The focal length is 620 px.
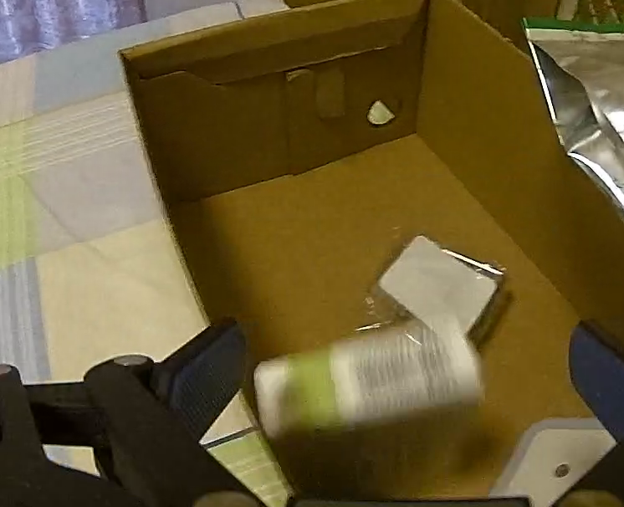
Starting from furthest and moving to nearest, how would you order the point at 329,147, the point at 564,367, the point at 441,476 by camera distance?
the point at 329,147 → the point at 564,367 → the point at 441,476

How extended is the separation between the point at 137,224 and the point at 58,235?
5.9cm

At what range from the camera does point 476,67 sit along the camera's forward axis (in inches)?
14.42

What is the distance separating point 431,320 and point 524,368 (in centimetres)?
6.7

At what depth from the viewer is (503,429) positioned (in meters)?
0.311

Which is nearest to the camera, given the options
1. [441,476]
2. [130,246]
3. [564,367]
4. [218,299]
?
[441,476]

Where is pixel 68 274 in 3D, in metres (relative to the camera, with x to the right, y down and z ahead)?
(-0.162, 0.017, 0.391)

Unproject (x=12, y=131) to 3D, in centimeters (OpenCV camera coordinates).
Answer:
(-26.3, -9.6, 49.1)

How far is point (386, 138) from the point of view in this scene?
465 millimetres

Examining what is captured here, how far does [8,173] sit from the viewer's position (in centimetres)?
45.7

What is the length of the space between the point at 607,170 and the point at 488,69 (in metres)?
0.180

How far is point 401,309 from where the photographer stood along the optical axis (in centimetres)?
32.0

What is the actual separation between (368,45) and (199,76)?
113 mm

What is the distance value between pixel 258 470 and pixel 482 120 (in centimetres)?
25.2

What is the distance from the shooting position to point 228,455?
1.018 feet

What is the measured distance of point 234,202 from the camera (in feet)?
1.409

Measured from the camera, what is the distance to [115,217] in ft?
1.395

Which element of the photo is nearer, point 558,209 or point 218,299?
point 558,209

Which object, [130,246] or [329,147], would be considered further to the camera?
[329,147]

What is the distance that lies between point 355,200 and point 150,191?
0.149 metres

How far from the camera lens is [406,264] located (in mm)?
330

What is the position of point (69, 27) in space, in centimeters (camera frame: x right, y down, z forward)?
(-61.3, -52.9, 138.2)

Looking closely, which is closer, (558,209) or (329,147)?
(558,209)
